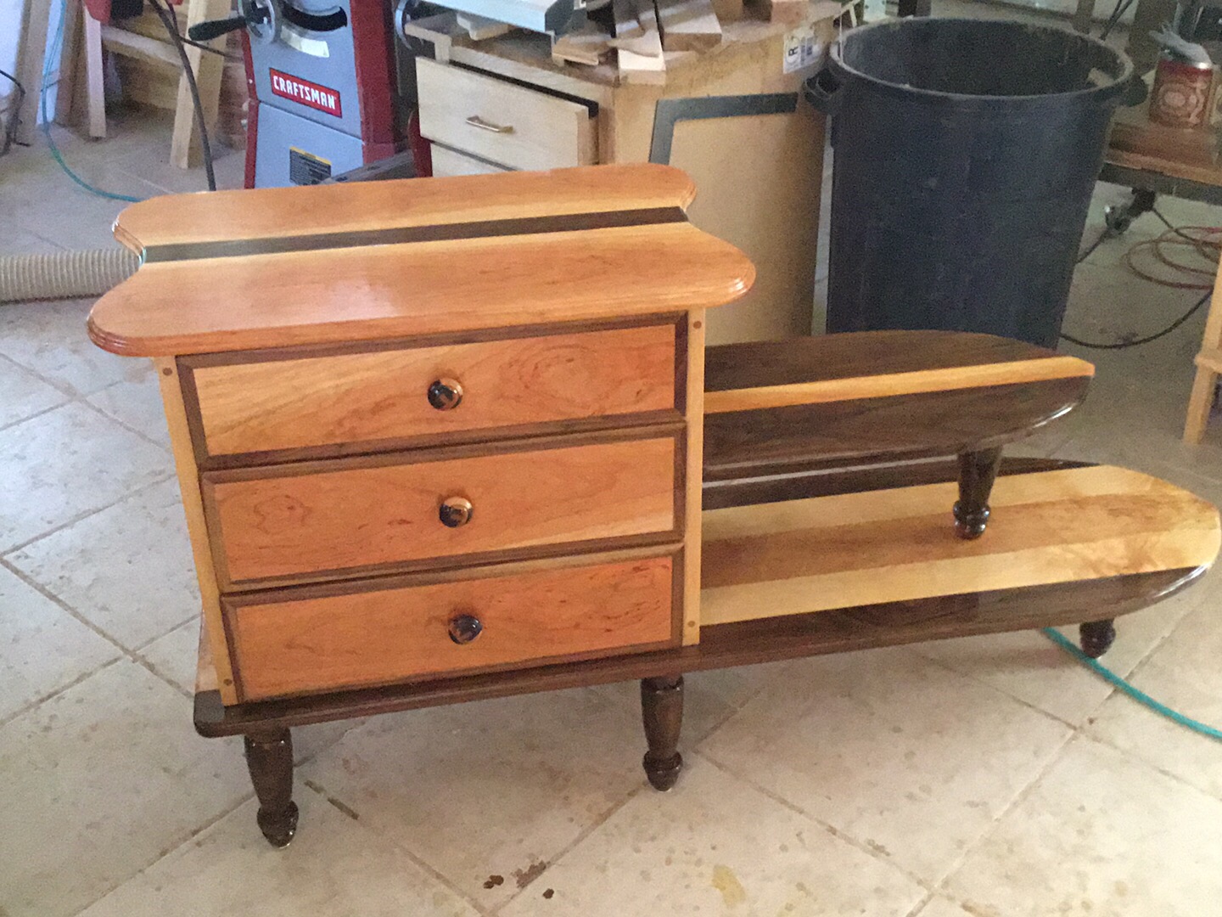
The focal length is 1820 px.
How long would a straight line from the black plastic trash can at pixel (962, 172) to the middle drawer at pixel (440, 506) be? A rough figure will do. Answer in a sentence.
That's roughly 1.1 metres.
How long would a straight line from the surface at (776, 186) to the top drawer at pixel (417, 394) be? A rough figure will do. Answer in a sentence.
That's roughly 1.3 metres.
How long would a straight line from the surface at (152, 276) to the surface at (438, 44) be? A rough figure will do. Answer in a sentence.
That's roughly 1.0 metres.
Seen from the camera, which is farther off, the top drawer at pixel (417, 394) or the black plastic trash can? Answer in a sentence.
The black plastic trash can lies farther out.
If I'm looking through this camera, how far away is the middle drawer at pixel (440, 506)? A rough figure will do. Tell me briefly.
2.2 metres from the camera.
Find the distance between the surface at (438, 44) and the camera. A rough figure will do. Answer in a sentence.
The depth is 3.0 metres.
